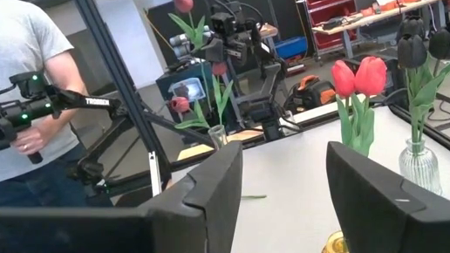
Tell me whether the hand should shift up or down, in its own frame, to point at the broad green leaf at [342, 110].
down
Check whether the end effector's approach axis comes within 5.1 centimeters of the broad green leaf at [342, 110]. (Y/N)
N
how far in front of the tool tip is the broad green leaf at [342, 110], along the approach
0.240 meters
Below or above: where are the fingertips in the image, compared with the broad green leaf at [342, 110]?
below
